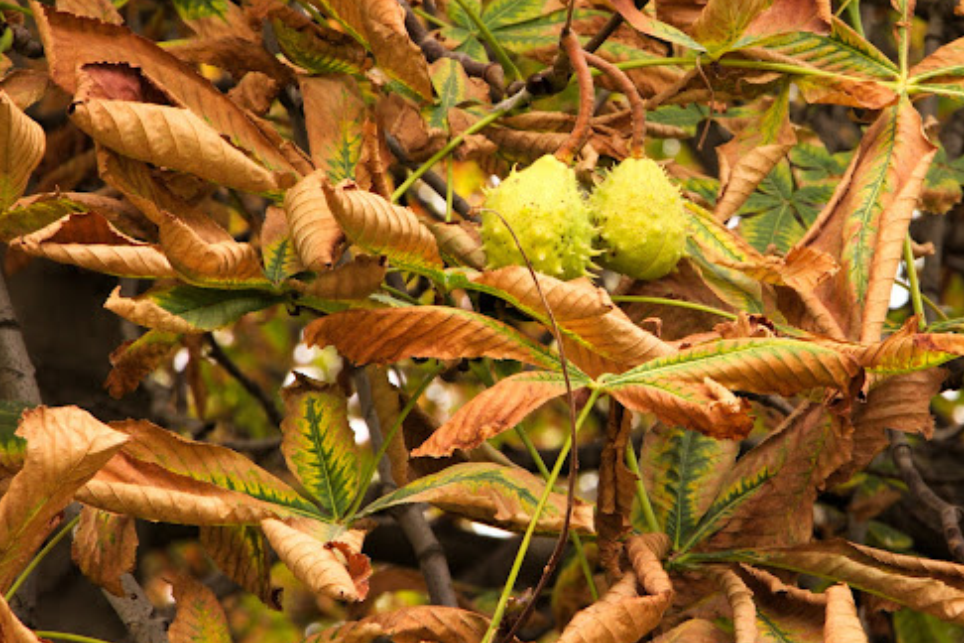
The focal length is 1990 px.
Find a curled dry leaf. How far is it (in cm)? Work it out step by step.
Pixel: (423, 336)
Opposite edges: (306, 328), (556, 360)
Span in pixels = sqrt((556 - 306)**2 + (360 - 328)**2) = 252 px
Real span ~ 10.5 cm
Distance = focal length * real span / span in pixels = 1990 * 10.5 / 252 = 82.9 cm
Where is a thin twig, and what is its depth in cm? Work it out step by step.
Pixel: (409, 511)
Opposite edges: (354, 372), (449, 606)
Span in pixels = sqrt((449 - 354)**2 + (606 - 372)**2) = 253 px
Real span ~ 13.6 cm
Distance = focal length * real span / span in pixels = 1990 * 13.6 / 253 = 107.0 cm
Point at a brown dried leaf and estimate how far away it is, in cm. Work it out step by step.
Pixel: (165, 76)
Opposite edges: (32, 12), (310, 167)
Span in pixels = sqrt((310 - 32)**2 + (167 - 12)**2) = 318 px
Real span ~ 14.4 cm
Distance = focal length * real span / span in pixels = 1990 * 14.4 / 318 = 90.1 cm
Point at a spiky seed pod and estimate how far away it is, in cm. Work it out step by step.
Pixel: (540, 221)
Opposite edges: (514, 171), (568, 278)
Span in pixels = sqrt((568 - 514)**2 + (278 - 171)**2) = 120 px
Real span ~ 5.3 cm
Distance = focal length * real span / span in pixels = 1990 * 5.3 / 120 = 87.9 cm
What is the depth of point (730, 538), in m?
0.936
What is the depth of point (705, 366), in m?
0.810
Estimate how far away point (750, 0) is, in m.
0.905
